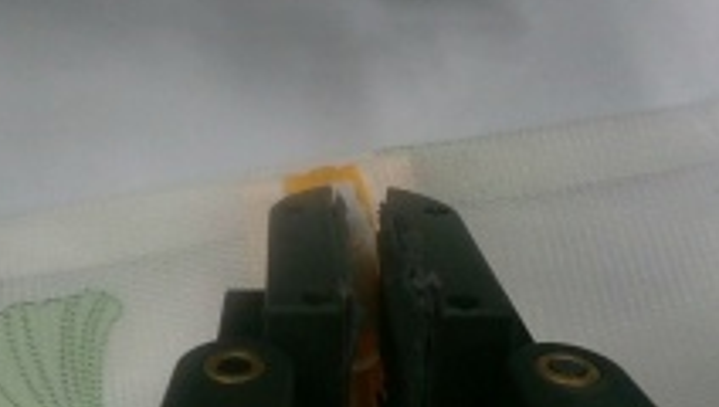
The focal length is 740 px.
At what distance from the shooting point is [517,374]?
2.72 inches

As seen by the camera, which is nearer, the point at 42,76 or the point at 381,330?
the point at 381,330

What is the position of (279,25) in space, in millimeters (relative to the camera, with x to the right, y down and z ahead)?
(-16, -35, 143)

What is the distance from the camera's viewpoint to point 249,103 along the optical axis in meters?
0.134

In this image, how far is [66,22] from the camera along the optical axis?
142mm

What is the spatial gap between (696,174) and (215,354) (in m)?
0.094

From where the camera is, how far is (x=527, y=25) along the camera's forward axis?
14.5 cm

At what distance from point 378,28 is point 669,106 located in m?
0.054

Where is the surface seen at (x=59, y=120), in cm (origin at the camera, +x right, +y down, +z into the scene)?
(-5.5, -1.5, 13.0)

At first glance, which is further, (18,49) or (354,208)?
(18,49)

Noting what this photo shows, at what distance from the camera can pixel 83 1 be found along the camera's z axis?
144mm

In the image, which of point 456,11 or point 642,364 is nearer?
point 642,364

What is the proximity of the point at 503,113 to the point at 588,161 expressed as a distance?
17 millimetres

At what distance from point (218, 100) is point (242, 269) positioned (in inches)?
1.47

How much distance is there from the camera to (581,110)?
136 millimetres

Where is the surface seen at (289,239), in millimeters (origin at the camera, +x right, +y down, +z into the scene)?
(-8, 4, 86)

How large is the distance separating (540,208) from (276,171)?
0.045m

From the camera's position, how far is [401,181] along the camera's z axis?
123 millimetres

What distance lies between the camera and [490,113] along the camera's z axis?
0.443 ft

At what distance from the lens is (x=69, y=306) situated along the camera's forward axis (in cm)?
11.3

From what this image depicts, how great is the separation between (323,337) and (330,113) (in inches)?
2.64
